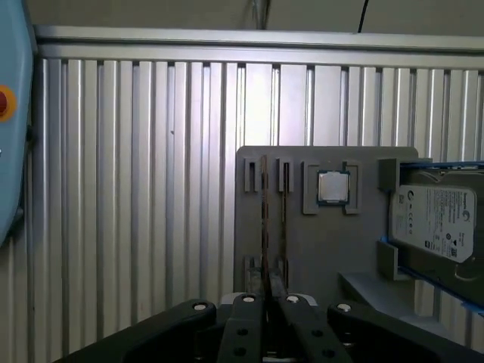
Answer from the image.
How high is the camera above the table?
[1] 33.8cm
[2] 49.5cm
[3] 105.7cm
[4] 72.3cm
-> 1
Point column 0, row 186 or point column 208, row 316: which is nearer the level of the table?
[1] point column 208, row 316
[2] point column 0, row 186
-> 2
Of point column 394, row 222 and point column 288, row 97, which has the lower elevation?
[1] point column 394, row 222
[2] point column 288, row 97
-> 2
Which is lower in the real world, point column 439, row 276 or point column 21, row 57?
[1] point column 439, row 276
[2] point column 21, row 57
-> 2
